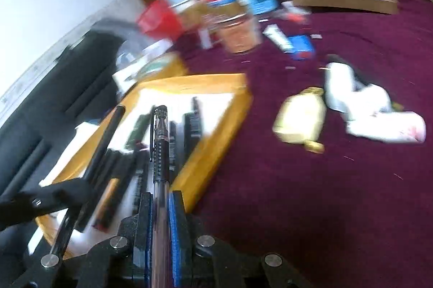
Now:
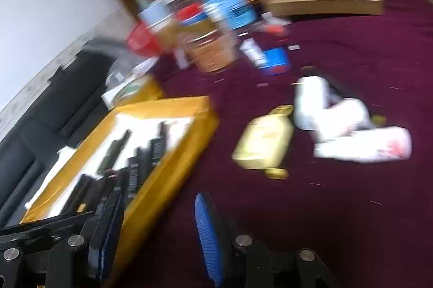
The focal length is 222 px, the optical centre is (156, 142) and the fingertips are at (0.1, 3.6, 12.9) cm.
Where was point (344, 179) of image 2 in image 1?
[373, 155]
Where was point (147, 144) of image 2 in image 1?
[182, 118]
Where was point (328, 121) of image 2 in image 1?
[357, 103]
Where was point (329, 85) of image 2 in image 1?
[354, 72]
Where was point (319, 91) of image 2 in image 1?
[347, 76]
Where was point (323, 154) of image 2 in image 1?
[354, 132]
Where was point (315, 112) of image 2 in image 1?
[343, 95]
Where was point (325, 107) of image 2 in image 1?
[353, 90]
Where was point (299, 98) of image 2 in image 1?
[328, 81]
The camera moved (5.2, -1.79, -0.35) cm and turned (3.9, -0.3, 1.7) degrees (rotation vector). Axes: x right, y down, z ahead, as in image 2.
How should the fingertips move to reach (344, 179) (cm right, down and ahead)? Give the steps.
Match in image 1: (373, 155)
Lens distortion: too large to triangulate
Depth ≈ 14.8 cm
Right of the camera ≈ 17.4 cm
Down from the camera ≈ 3.5 cm
From the fingertips = (right, down, depth) - fingertips = (17.4, 3.5, 14.8) - (0.1, 3.6, 12.9) = (17.3, -0.1, 1.9) cm
Between the fingers? no
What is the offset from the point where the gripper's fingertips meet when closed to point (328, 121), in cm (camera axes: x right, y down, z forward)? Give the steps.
Match in image 1: (357, 103)
Lens distortion: too large to triangulate
Depth ≈ 16.9 cm
Right of the camera ≈ 17.0 cm
Down from the camera ≈ -2.0 cm
From the fingertips = (right, down, depth) - fingertips = (17.0, -2.0, 16.9) - (0.1, 3.6, 12.9) = (16.9, -5.6, 4.0) cm
Between the fingers? no
